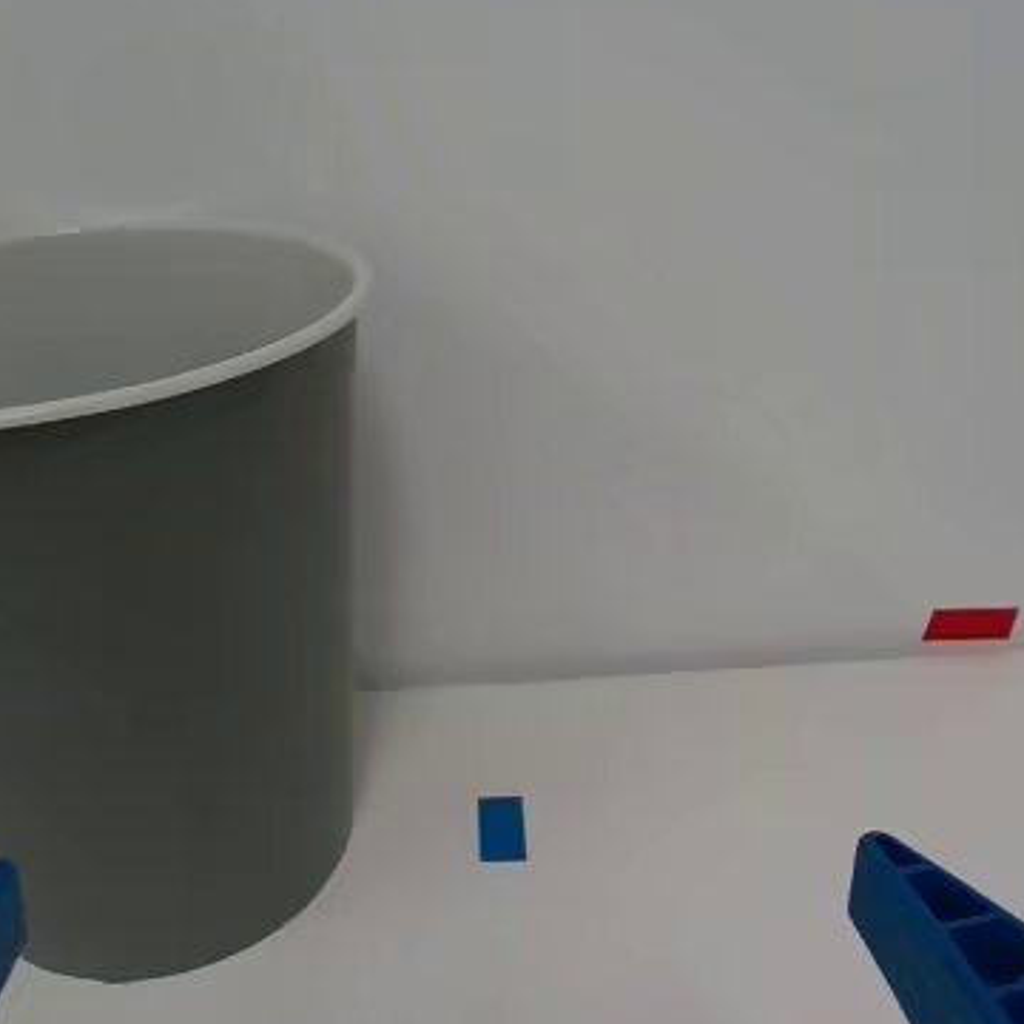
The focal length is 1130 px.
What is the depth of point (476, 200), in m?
0.44
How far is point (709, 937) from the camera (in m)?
0.41
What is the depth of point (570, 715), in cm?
52.8
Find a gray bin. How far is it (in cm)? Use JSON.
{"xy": [118, 698], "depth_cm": 33.4}
